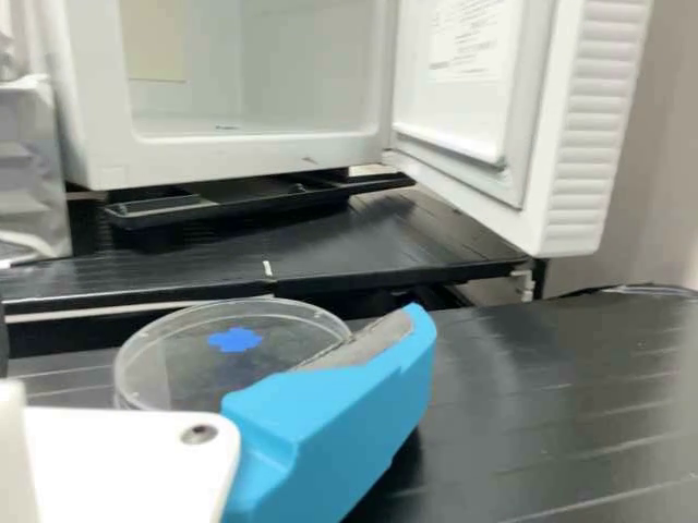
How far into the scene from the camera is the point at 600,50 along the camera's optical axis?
21.1 cm

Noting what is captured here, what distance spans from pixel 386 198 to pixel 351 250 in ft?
0.559

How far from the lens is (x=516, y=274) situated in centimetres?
34.2

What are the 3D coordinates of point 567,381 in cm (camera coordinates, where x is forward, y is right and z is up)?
(19.5, 8.7, -4.9)

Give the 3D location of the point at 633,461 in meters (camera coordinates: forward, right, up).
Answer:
(0.155, 0.090, -0.065)

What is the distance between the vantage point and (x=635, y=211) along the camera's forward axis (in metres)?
0.331

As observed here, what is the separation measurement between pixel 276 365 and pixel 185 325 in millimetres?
50

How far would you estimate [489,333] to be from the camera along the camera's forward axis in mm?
230

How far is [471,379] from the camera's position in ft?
0.639

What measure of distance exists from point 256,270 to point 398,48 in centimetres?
30.5

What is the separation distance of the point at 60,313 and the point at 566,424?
0.269 meters

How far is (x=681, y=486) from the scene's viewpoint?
14.5 centimetres

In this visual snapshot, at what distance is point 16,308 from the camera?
27.3cm

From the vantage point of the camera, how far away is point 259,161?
430 millimetres

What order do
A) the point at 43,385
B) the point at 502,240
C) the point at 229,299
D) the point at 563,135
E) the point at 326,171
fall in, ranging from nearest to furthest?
the point at 43,385 → the point at 563,135 → the point at 229,299 → the point at 502,240 → the point at 326,171

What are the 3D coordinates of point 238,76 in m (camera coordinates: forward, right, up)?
(0.671, -0.161, 0.259)

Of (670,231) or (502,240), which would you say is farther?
(502,240)

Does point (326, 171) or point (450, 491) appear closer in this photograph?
point (450, 491)

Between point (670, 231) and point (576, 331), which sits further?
point (670, 231)

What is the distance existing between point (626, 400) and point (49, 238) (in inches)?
13.67

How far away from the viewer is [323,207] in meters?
0.474

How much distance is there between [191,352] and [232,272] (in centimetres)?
12.5

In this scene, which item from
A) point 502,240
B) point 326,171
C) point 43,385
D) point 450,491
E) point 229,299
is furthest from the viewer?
point 326,171
